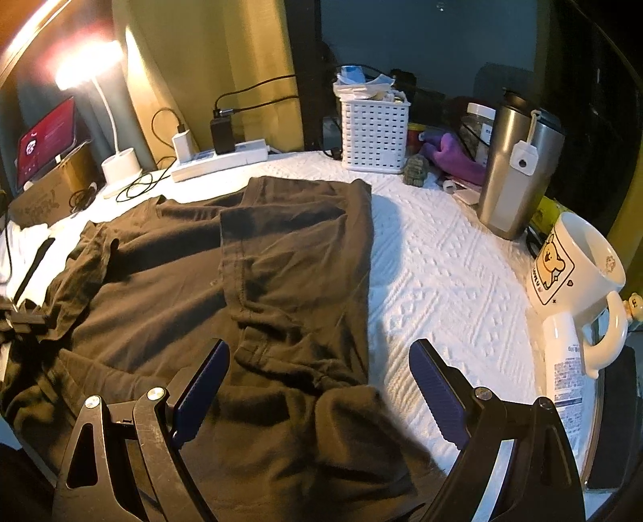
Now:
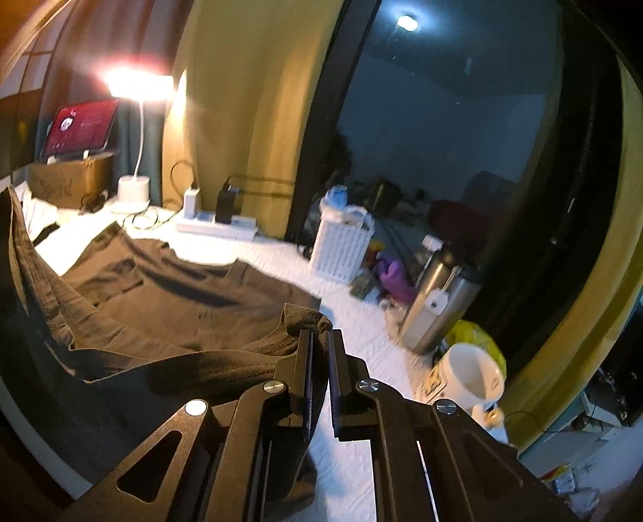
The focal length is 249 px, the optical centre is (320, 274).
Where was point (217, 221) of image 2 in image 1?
[219, 153]
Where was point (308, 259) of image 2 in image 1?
[340, 159]
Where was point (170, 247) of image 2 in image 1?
[168, 198]
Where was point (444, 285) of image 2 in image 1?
[527, 136]
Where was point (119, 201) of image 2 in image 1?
[109, 184]
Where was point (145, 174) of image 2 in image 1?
[127, 146]
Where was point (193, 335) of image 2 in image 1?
[213, 284]
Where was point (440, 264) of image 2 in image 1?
[511, 111]
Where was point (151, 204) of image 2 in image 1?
[144, 171]
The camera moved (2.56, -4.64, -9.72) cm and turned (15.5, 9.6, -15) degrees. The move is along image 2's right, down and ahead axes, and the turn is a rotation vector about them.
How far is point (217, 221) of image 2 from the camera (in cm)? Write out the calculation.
In image 1: (219, 153)
Lens distortion: too large to triangulate
Depth by eye: about 49.7 cm
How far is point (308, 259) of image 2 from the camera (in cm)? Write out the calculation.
In image 1: (340, 159)
Lens distortion: too large to triangulate
Depth by eye: about 52.5 cm
